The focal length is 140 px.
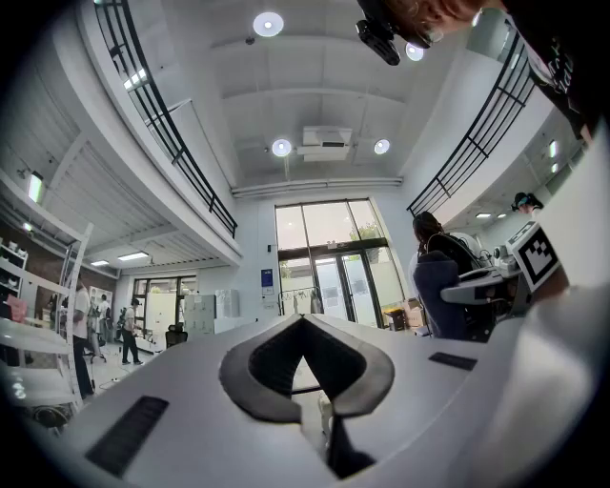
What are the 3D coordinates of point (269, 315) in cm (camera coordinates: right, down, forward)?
(-72.0, 161.6, 311.8)

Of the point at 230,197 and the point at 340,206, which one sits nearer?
the point at 230,197

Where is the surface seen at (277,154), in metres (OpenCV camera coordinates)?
(-0.590, -2.380, 3.396)

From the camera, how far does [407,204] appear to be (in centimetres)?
435.5

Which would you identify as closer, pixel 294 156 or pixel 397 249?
pixel 397 249

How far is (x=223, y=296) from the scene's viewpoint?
2.942 meters

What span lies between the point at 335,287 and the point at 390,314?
5.178ft

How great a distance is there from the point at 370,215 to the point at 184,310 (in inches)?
236.26

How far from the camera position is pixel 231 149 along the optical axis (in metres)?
3.622

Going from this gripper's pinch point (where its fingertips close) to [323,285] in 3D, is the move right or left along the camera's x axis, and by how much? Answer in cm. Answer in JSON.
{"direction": "right", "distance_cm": 59.5}

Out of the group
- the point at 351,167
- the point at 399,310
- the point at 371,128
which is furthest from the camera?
the point at 351,167

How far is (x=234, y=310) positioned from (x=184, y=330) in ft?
4.501

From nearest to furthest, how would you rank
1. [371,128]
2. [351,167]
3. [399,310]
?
[399,310] → [371,128] → [351,167]

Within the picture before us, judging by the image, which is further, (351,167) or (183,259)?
(351,167)

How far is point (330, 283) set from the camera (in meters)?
3.669

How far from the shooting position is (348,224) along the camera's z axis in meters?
4.389

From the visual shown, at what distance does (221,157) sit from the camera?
319.2 cm

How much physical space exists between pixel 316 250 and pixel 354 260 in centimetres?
109.8

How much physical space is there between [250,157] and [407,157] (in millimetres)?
5220

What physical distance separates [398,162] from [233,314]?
6.837 metres

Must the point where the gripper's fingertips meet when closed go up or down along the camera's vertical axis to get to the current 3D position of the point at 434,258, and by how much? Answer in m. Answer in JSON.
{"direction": "up", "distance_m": 0.030}

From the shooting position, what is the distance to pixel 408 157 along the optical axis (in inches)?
145.49

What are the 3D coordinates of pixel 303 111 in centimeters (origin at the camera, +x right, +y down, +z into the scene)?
(8.7, -361.4, 303.7)

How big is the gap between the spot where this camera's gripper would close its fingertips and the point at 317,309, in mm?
3243

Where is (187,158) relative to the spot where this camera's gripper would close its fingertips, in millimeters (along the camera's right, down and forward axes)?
(-2012, -1597, 1827)

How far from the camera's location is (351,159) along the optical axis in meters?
4.559

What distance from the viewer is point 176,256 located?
3.130 metres
